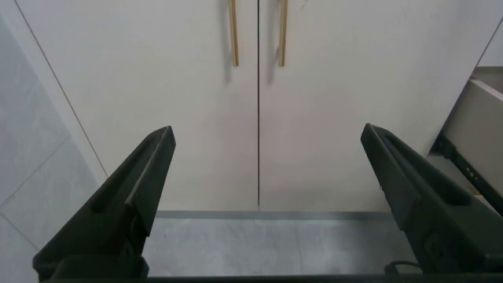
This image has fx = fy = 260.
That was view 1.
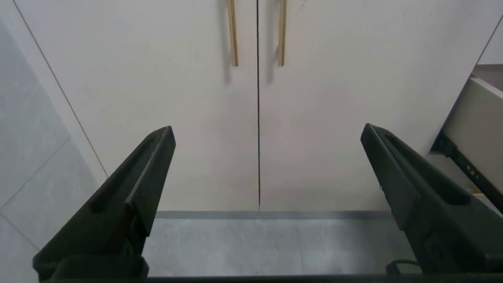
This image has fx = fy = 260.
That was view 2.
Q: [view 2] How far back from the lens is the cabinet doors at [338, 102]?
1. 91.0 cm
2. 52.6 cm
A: 2
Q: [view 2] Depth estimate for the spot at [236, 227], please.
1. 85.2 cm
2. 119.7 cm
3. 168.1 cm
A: 1
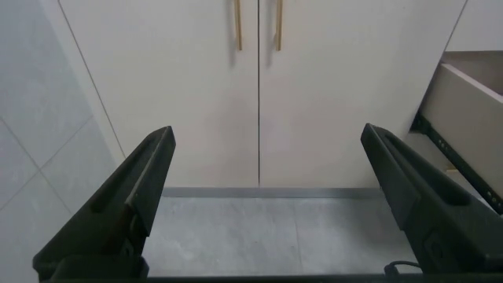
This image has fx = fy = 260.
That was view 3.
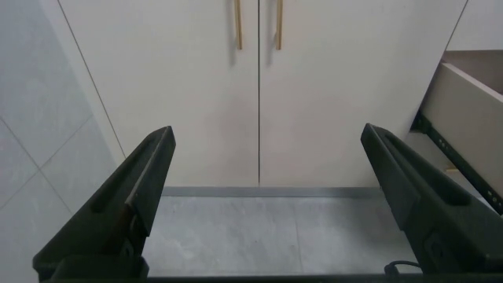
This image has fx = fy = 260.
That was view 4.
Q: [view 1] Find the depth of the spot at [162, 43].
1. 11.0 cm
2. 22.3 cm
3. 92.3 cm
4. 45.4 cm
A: 4
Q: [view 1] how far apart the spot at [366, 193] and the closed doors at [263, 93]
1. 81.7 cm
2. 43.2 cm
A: 2
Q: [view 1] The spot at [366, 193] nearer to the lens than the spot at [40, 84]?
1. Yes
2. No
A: 2
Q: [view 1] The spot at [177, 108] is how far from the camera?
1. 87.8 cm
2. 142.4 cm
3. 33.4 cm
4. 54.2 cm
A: 4
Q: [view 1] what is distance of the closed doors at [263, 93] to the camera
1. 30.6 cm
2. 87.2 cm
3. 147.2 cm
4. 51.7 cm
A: 4
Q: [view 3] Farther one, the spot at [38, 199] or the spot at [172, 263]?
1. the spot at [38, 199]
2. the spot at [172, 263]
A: 2
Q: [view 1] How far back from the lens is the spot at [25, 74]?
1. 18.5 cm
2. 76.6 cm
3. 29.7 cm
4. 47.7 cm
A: 4
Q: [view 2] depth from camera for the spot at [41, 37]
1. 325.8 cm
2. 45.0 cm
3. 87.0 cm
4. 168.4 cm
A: 2
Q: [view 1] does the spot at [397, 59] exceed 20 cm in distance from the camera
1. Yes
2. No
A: 1
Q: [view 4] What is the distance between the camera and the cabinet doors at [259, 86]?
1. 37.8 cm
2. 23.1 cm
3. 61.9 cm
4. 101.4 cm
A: 3
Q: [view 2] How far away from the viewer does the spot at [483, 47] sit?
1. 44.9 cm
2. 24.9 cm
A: 1
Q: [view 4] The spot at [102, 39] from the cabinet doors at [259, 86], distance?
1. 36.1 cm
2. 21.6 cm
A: 1
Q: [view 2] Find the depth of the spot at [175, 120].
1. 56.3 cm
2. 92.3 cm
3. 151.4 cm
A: 1
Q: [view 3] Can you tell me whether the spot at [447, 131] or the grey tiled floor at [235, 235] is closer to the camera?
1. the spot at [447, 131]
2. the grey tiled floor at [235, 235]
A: 1
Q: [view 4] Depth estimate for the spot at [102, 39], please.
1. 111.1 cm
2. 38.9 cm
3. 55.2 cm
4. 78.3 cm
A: 3
